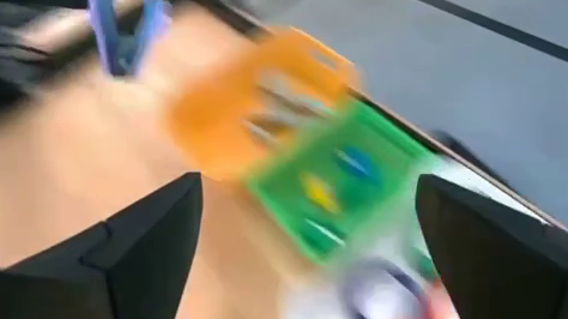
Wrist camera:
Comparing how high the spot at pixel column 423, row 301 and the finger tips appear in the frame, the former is lower.
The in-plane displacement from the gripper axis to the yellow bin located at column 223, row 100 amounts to 7.9 centimeters to the left and 9.2 centimeters down.
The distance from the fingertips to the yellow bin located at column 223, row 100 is 40.1 centimeters.
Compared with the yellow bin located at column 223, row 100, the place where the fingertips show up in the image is lower.
